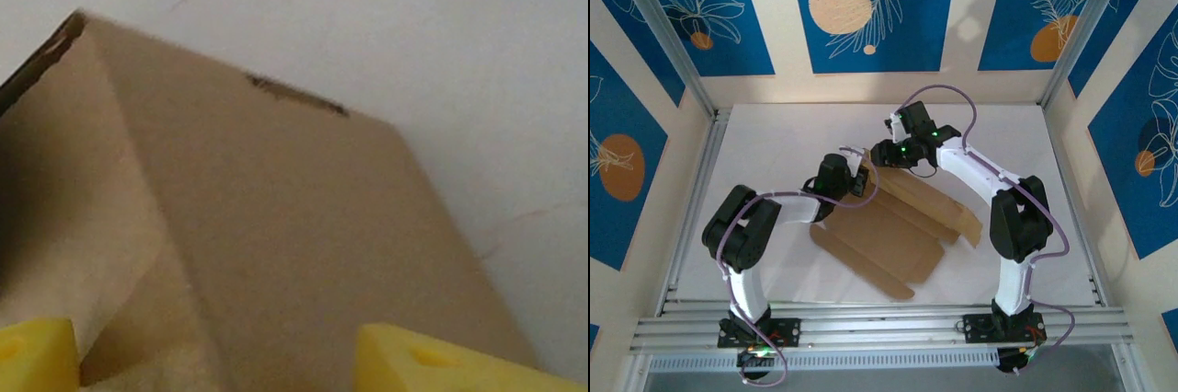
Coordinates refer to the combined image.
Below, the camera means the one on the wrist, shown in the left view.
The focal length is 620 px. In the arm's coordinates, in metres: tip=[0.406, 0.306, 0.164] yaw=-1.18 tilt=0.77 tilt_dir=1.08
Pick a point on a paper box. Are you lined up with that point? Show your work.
Paper box: at (258, 209)
Where the gripper would land, going straight down: (216, 350)
Gap right in the image ≈ -0.003 m
Gap up in the image ≈ 0.021 m
Image right, in the arm's axes = (cos(yaw), sin(yaw)) = (cos(-1.18), sin(-1.18)) = (0.381, -0.925)
Image up, in the arm's axes = (-sin(yaw), cos(yaw)) = (0.925, 0.381)
Move = gap right × image right + gap up × image up = -0.003 × (0.381, -0.925) + 0.021 × (0.925, 0.381) = (0.018, 0.011) m
Goal = tip + move = (0.406, 0.306) + (0.018, 0.011) = (0.424, 0.317) m
Length of the move = √(0.018² + 0.011²) = 0.021 m
Lined up (within 0.02 m)? 0.021 ≥ 0.02, so no
